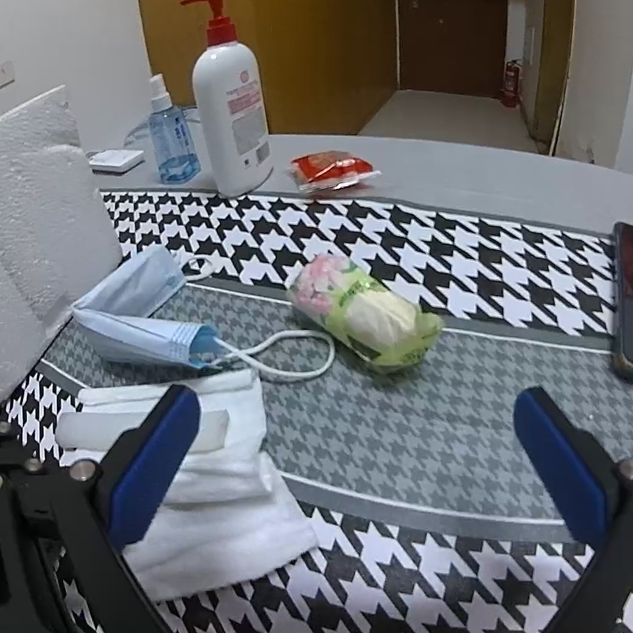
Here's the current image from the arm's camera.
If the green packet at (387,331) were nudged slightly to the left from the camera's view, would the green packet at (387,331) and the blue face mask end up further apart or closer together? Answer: closer together
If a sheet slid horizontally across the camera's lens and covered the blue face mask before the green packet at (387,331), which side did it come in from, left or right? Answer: left
